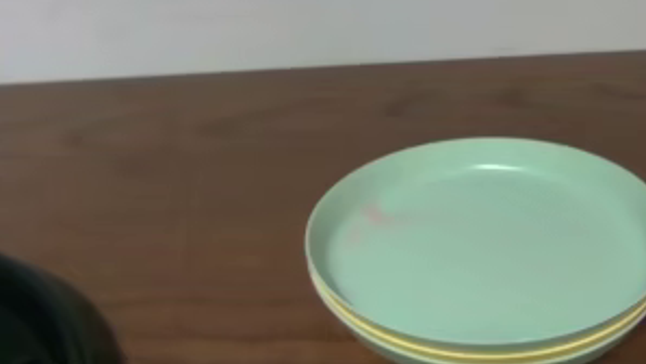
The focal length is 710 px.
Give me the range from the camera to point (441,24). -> 589 millimeters
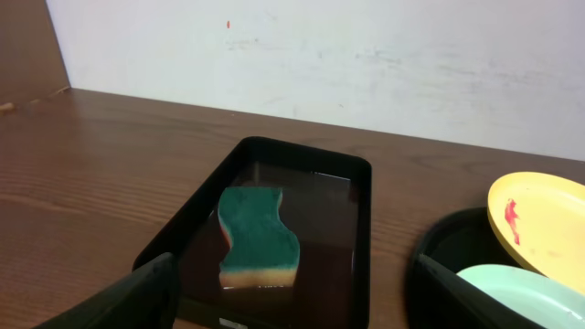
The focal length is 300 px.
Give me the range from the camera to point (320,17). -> 505 millimeters
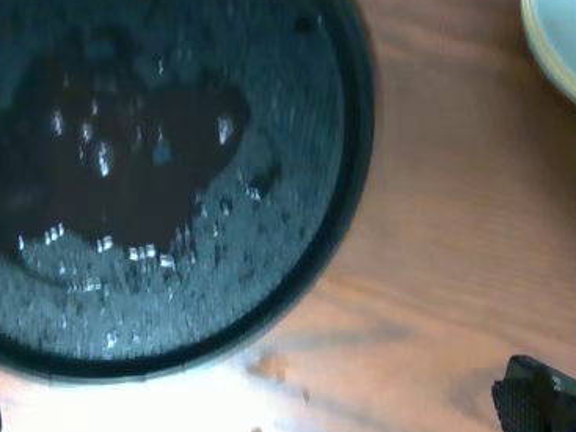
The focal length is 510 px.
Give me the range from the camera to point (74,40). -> 354 millimeters
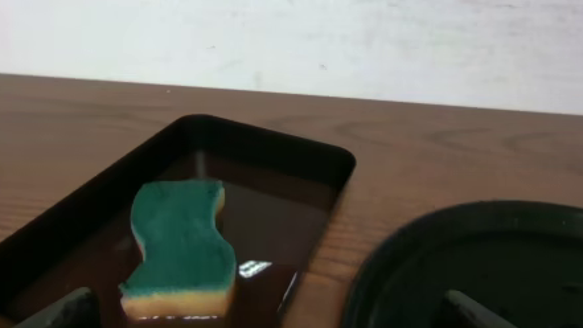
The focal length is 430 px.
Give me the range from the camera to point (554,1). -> 536 millimeters
